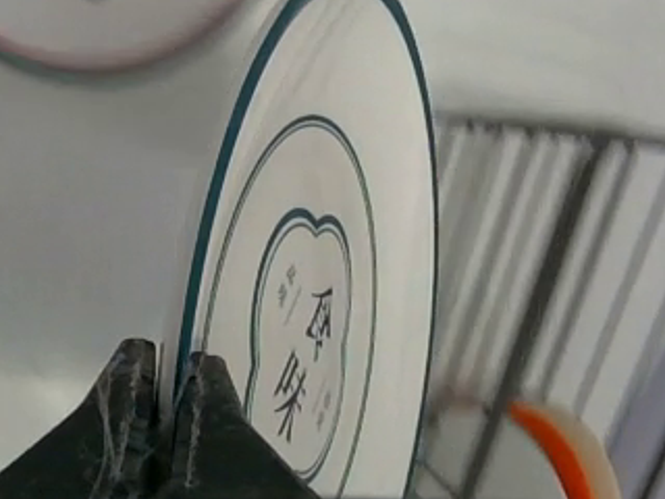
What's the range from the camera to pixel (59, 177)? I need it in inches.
12.3in.

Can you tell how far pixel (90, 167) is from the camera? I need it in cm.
Approximately 31.9cm.

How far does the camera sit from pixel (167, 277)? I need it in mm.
Around 369mm.

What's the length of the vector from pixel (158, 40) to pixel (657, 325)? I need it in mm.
Somewhere around 623mm.

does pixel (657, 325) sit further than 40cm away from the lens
yep

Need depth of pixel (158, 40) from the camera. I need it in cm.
The camera is 32.1cm from pixel (158, 40).

